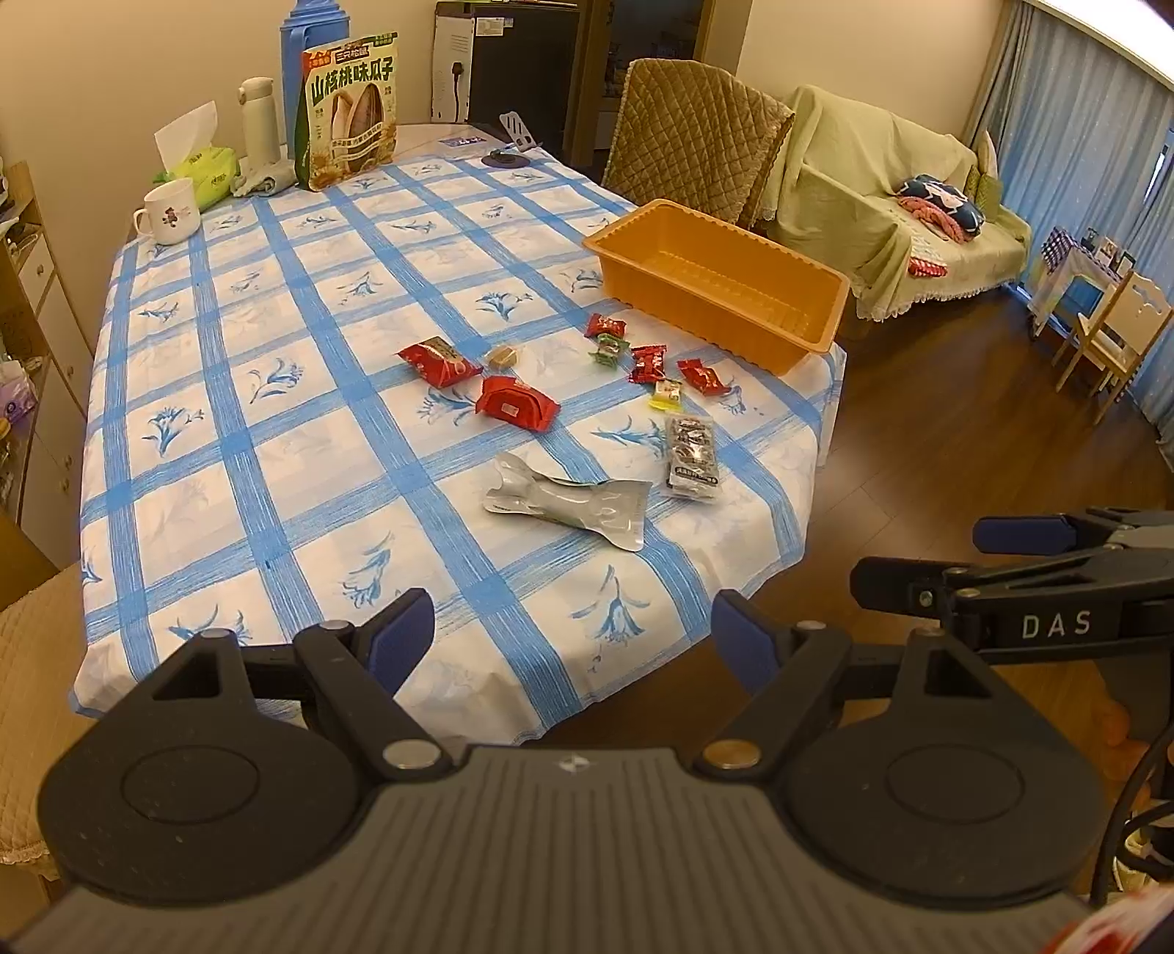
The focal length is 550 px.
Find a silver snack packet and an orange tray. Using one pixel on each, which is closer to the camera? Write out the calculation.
Silver snack packet: pixel (613, 508), depth ≈ 37.5 cm
Orange tray: pixel (776, 282), depth ≈ 62.5 cm
Compare the depths: 37.5 < 62.5
Closer: silver snack packet
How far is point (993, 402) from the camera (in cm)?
196.6
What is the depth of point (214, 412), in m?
0.408
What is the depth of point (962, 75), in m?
2.377
